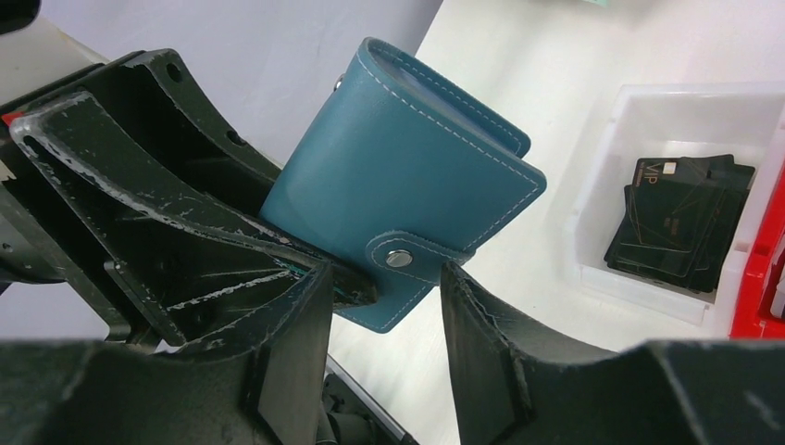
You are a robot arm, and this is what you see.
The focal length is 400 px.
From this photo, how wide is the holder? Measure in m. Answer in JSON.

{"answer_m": 0.072}

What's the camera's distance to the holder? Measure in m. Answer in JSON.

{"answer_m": 0.127}

